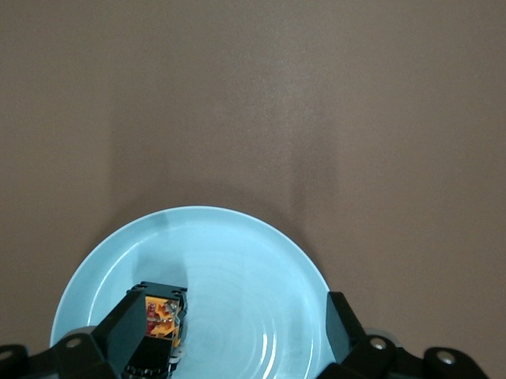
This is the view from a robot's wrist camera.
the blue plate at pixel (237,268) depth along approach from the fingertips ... 1.8 in.
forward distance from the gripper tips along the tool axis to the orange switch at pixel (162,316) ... 0.8 in.
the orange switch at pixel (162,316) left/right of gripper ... Left.
